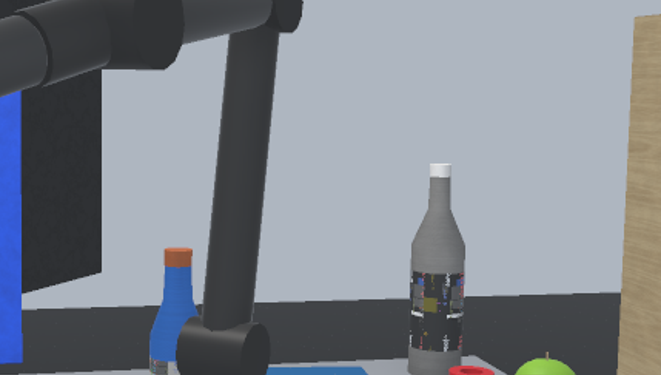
Measured from the camera, is point 433,229 farther than point 181,6? Return JSON. -> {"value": true}
Check if the bottle at 436,284 is closer to camera than point 227,152. Return JSON. -> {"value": false}
The bottle at 436,284 is how far from point 227,152 in meters? Return JSON. -> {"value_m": 0.62}
Between point 333,374 and point 385,363, how far is it in meters? Return JSON. -> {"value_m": 0.11}
